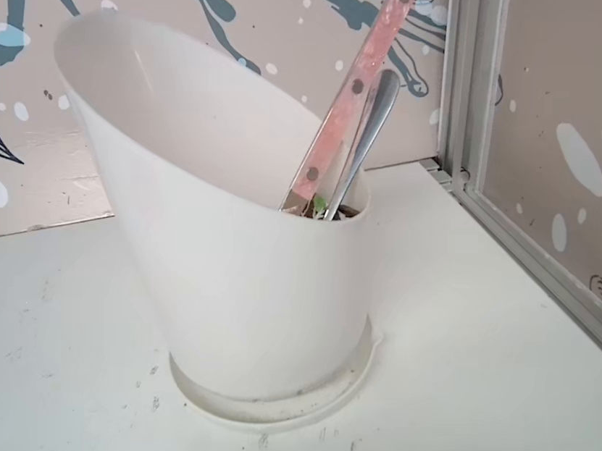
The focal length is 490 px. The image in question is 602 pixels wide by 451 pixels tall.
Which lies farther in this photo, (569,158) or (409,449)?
(569,158)

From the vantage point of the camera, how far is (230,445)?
9.60 inches

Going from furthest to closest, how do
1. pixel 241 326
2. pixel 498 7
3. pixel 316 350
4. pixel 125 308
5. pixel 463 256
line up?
pixel 498 7 → pixel 463 256 → pixel 125 308 → pixel 316 350 → pixel 241 326

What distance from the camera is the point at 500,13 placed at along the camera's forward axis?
456 millimetres

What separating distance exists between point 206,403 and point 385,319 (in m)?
0.125

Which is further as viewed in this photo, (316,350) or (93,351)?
(93,351)

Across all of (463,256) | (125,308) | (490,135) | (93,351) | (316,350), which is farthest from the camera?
(490,135)

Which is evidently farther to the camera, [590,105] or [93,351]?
[590,105]

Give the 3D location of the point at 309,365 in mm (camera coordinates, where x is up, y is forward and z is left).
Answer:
(-63, 227, -4)

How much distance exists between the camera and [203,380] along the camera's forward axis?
0.777 ft

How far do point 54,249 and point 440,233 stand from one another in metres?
0.322

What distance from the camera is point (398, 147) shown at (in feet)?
1.798

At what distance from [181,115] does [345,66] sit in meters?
0.299

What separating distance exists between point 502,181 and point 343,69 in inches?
7.55

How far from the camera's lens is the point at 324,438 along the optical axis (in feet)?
0.799

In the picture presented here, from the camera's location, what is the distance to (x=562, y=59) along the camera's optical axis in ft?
1.287

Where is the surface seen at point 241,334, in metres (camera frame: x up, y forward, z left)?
(-0.044, 0.206, 0.025)

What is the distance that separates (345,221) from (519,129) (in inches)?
13.02

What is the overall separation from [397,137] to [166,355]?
0.351m

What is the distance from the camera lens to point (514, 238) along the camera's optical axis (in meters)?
0.459

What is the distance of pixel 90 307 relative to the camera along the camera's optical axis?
13.58 inches

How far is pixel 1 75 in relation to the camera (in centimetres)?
44.1

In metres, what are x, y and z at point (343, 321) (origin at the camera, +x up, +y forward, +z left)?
(-0.042, 0.227, -0.020)
